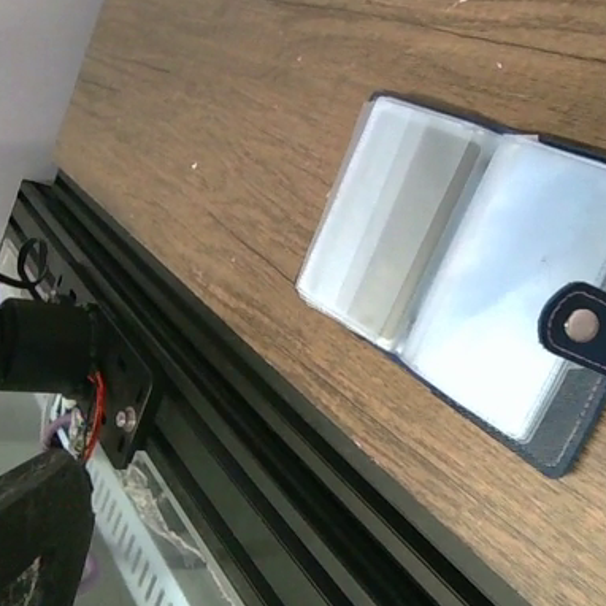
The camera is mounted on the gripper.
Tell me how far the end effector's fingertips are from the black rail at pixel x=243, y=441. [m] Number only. 0.241
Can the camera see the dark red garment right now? No
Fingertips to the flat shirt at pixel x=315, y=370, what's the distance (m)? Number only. Not in the image
